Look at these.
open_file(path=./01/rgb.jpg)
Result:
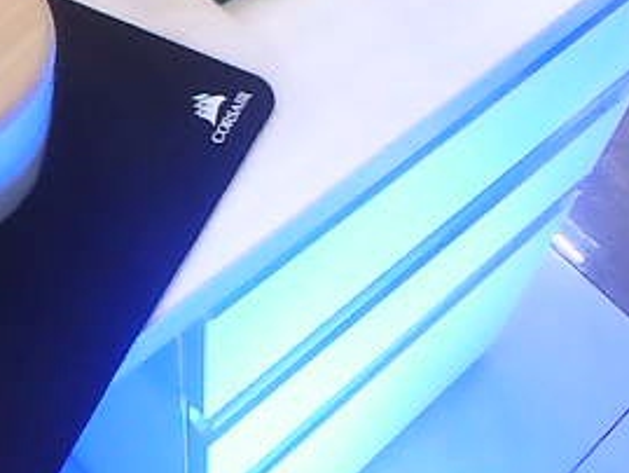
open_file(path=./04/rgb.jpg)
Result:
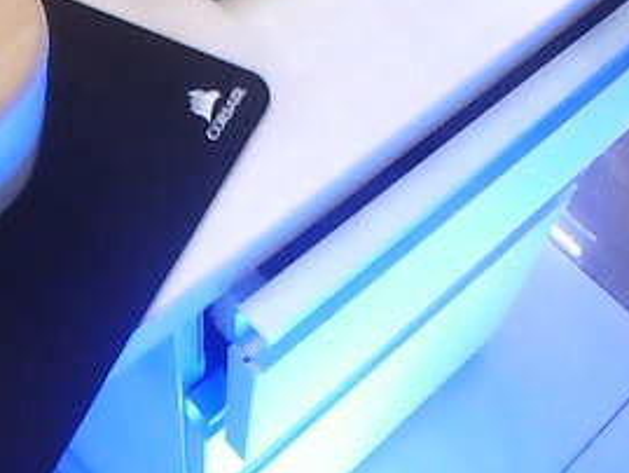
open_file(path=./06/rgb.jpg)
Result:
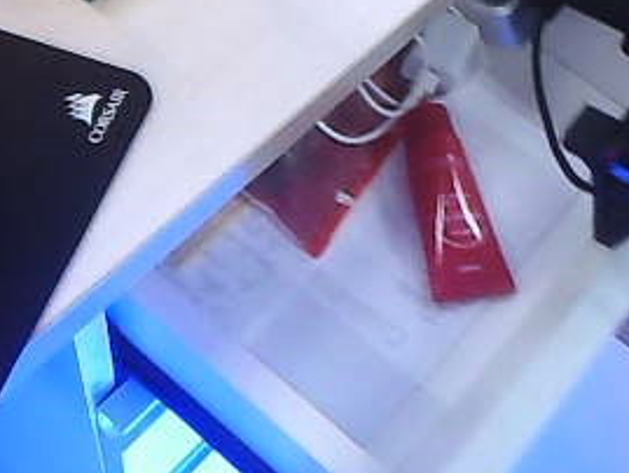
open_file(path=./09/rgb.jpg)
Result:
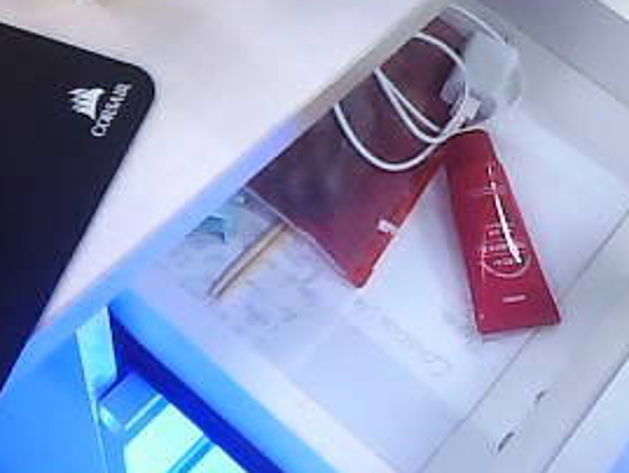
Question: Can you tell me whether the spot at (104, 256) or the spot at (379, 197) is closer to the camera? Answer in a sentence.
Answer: The spot at (104, 256) sits closer.

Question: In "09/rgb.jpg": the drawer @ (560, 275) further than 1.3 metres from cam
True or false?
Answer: False.

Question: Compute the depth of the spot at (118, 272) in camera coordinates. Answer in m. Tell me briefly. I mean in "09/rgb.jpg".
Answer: Depth: 0.427 metres.

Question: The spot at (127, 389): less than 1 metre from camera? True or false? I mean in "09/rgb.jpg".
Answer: True.

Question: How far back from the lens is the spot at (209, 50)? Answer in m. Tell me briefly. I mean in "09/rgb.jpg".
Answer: Looks like 0.475 metres.

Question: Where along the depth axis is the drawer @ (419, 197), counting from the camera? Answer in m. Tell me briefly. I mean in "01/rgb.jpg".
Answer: About 0.551 metres.

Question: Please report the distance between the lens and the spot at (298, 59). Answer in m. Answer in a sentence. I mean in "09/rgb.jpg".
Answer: That's 0.478 metres.

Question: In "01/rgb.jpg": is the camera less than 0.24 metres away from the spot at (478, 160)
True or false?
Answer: False.

